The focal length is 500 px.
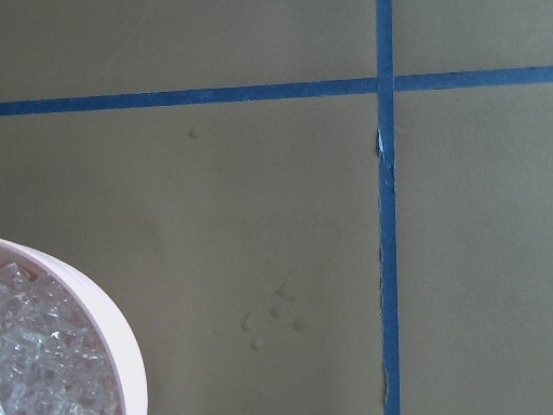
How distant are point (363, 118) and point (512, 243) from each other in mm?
123

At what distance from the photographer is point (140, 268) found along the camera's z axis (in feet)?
1.142

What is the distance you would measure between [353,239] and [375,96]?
0.095 meters

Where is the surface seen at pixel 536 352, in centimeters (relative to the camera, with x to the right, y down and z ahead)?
(16.1, 9.0, 31.1)

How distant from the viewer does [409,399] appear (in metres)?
0.319

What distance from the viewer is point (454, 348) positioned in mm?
317

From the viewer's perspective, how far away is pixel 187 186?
13.63 inches

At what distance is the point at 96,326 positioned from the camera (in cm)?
24.9

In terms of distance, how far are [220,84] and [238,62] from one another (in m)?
0.019

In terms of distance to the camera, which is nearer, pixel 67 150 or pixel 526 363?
pixel 526 363

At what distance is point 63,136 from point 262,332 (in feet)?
0.660

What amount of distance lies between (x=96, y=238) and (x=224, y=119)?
0.408 feet

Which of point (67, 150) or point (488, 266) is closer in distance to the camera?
point (488, 266)

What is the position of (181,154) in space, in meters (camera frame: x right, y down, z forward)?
(-0.066, -0.037, 0.348)

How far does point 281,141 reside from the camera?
13.33 inches

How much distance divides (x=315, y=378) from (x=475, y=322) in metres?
0.108

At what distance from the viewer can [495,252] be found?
0.317 metres

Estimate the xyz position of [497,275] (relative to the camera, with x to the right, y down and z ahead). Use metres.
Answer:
(0.138, 0.042, 0.316)

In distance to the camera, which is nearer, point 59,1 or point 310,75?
point 310,75

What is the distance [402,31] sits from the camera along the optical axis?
0.331 metres

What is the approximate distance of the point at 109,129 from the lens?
35.6cm
